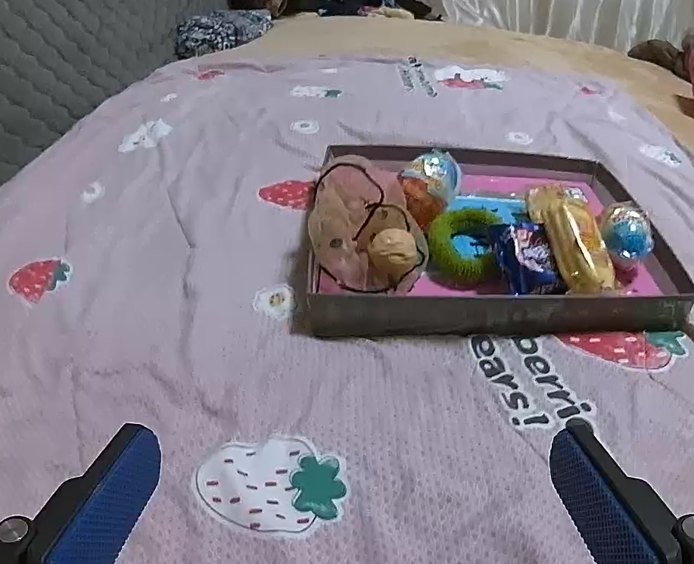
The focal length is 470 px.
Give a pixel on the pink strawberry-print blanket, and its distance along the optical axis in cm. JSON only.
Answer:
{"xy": [185, 260], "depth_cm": 36.9}

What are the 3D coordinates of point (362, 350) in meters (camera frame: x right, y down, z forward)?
(0.010, 0.045, 0.302)

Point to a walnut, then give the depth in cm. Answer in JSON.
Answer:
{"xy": [393, 250], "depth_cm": 32.7}

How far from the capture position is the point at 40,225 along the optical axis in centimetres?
39.8

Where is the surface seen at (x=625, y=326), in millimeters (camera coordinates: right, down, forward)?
(212, 33, 310)

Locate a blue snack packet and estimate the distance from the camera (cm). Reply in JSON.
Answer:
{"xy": [530, 260], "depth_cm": 31.6}

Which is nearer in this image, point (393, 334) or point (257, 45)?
point (393, 334)

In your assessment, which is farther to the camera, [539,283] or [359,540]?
[539,283]

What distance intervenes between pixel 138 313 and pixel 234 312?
7.2 centimetres

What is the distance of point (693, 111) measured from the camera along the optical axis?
2.713 ft

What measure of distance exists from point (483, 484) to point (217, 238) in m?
0.29

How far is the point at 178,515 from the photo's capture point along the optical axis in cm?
20.0

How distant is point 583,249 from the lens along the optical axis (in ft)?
1.00

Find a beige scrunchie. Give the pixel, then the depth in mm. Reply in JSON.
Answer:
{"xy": [348, 218], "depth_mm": 337}

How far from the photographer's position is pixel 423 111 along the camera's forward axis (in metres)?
0.61

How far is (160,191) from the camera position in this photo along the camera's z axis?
457 millimetres

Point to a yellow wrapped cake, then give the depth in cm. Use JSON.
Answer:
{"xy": [575, 241], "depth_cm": 31.0}

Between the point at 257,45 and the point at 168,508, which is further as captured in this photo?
the point at 257,45

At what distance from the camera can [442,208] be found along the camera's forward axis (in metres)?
0.39

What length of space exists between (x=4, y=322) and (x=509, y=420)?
370mm

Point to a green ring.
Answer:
[462, 244]

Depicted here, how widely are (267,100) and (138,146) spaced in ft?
0.69

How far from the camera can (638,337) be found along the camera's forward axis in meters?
0.30
